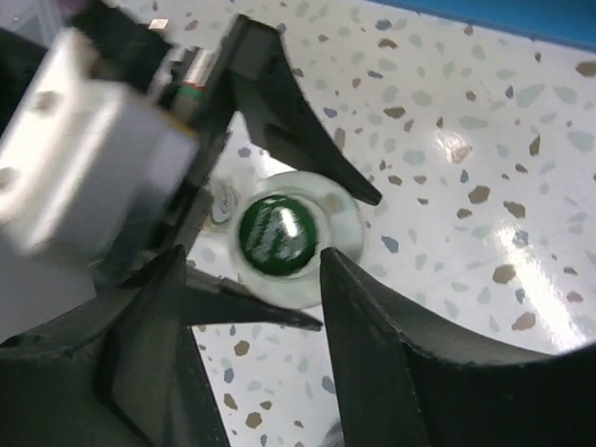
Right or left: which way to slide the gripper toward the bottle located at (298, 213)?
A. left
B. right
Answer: B. right
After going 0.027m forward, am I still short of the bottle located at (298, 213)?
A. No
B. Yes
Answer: A. No
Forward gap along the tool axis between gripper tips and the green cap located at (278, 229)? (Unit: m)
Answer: 0.008m.
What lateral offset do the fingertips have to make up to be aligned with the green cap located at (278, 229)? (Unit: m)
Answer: 0.009m to the right.
